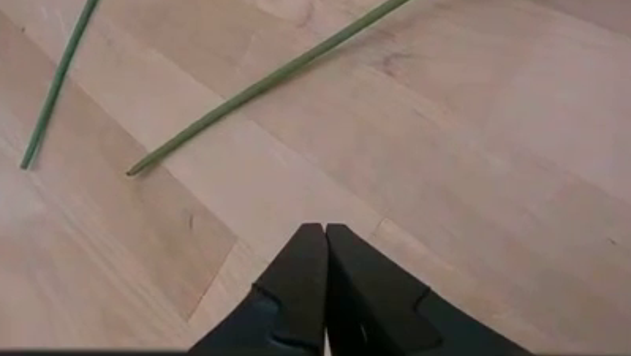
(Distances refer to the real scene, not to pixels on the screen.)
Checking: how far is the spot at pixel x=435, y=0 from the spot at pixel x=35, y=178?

Approx. 26.3 centimeters

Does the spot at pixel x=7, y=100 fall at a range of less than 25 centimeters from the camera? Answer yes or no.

No

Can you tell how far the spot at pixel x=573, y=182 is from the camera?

Approx. 17.3 centimeters

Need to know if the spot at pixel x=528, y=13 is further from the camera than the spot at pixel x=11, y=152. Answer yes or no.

No

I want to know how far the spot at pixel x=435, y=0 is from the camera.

Approx. 20.5 centimeters

